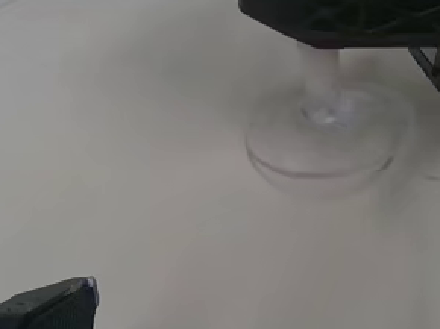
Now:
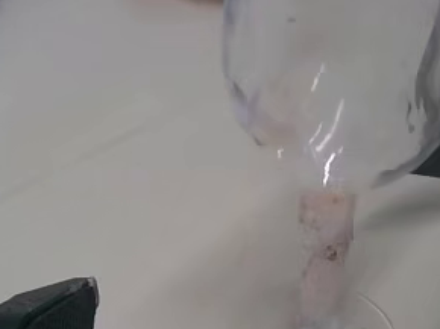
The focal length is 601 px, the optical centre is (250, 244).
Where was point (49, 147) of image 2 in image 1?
out of view
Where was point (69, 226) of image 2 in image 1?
out of view
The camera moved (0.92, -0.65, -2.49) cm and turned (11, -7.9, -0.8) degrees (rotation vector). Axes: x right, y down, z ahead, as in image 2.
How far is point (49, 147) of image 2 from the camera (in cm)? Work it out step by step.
Same point in image 1: out of view, so can't triangulate
Depth by eye ≈ 35.5 cm
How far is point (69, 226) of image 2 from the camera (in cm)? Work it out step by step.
Same point in image 1: out of view, so can't triangulate
Depth by eye ≈ 29.7 cm
